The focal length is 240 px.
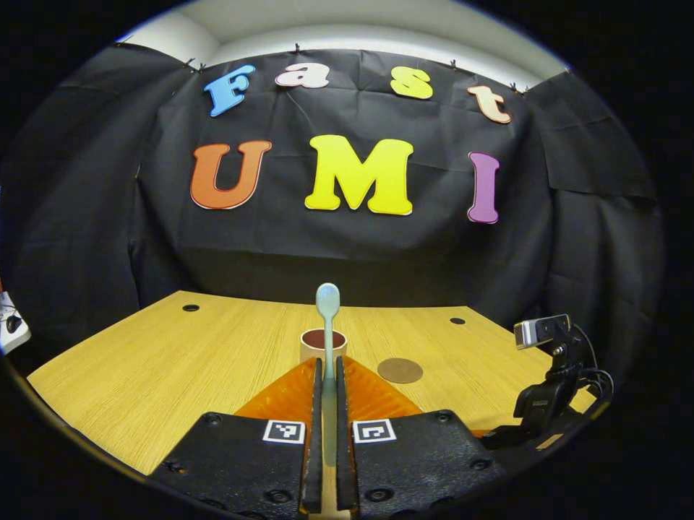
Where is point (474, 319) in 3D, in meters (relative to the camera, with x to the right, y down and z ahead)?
(0.404, 0.208, 0.626)

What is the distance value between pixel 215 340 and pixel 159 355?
13.5cm

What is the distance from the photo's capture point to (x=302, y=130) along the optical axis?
668 mm

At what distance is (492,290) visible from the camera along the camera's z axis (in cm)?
75.0

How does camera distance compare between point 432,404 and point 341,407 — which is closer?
point 341,407

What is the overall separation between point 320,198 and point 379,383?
660 mm

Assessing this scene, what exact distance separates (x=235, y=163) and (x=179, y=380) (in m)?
0.73

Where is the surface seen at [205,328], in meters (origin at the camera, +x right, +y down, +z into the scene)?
(-0.324, 0.179, 0.440)

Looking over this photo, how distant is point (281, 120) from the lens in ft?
2.18

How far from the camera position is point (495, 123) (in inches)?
25.58

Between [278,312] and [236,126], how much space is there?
0.76m

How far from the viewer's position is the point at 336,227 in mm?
689

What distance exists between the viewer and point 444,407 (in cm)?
27.0

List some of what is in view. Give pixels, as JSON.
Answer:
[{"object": "toothbrush", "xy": [327, 326]}]

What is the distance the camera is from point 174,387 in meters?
0.23

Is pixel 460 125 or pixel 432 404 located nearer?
pixel 432 404

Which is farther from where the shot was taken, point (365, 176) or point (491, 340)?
point (365, 176)

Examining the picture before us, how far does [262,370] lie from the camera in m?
0.34
